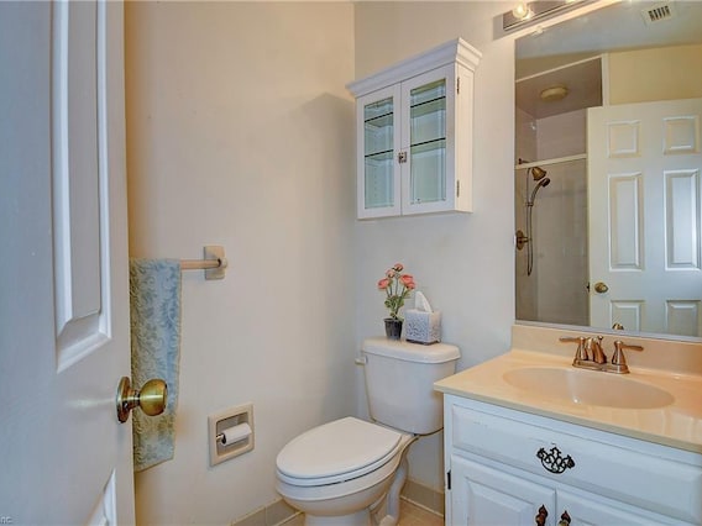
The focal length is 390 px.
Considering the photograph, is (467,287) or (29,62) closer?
(29,62)

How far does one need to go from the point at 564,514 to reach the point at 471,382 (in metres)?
0.37

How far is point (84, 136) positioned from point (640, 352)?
58.2 inches

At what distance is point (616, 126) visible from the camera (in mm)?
1234

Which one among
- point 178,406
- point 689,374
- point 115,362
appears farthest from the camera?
point 178,406

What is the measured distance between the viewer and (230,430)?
59.4 inches

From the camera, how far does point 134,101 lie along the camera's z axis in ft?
4.20

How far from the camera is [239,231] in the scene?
5.12 feet

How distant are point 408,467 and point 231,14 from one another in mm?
2062

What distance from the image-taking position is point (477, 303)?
1567 millimetres

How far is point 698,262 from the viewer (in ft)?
3.58

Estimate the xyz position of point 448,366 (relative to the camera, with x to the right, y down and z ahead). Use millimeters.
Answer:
(388, 412, 1540)

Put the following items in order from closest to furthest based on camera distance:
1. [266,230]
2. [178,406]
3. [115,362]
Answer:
1. [115,362]
2. [178,406]
3. [266,230]

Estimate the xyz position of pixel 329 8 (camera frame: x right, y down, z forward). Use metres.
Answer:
(-0.10, -1.24, 1.89)

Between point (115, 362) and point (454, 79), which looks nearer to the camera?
point (115, 362)

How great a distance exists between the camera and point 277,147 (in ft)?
5.56

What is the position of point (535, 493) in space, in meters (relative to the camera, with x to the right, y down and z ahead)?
(0.47, 0.58, 0.97)

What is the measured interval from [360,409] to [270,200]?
3.80 ft

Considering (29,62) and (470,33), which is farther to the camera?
(470,33)

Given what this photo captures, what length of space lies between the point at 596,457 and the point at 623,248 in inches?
27.2

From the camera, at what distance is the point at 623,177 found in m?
1.23

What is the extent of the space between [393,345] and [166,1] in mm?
1490

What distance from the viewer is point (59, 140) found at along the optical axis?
1.30 ft
